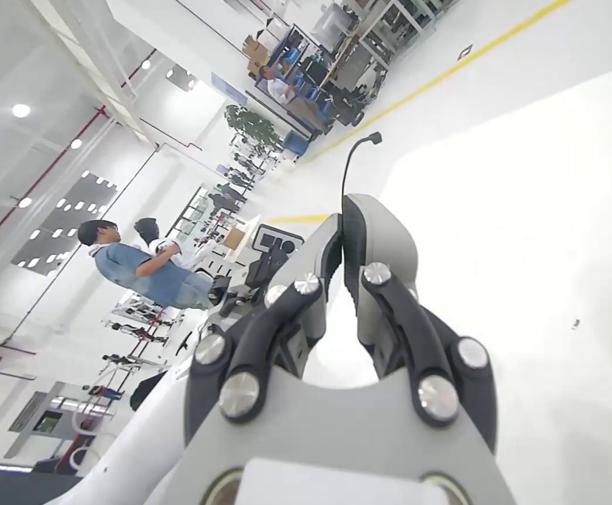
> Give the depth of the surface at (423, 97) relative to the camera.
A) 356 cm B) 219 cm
B) 219 cm
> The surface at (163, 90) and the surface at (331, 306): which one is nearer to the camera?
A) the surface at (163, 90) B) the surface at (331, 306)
B) the surface at (331, 306)
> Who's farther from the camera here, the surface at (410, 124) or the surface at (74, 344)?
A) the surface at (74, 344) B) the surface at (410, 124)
A) the surface at (74, 344)
